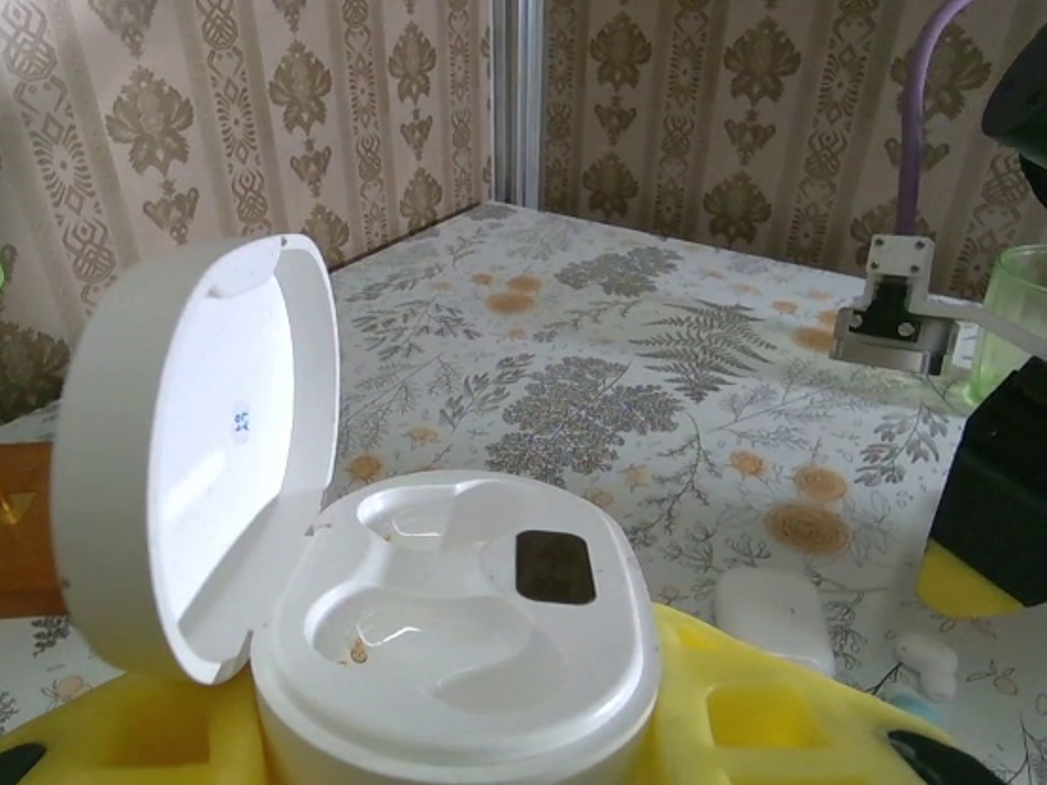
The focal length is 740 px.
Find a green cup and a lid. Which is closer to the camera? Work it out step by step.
Green cup: pixel (1015, 295), depth ≈ 41.7 cm
Lid: pixel (199, 421), depth ≈ 8.1 cm
Compare the depths: 8.1 < 41.7
Answer: lid
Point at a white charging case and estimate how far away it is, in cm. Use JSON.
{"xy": [446, 634], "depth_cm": 7.1}
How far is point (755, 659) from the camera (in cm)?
7.2
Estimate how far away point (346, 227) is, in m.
0.700
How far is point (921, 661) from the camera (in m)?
0.305
